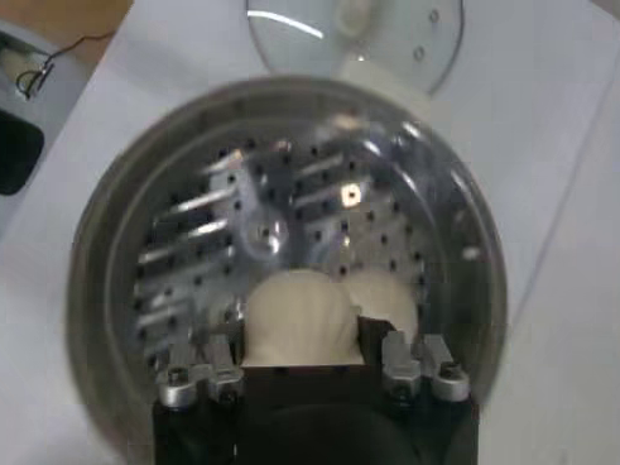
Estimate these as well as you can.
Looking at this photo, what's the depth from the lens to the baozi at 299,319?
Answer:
22 cm
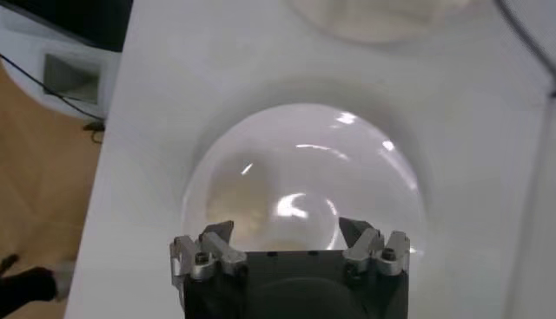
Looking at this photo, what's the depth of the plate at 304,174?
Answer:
39 cm
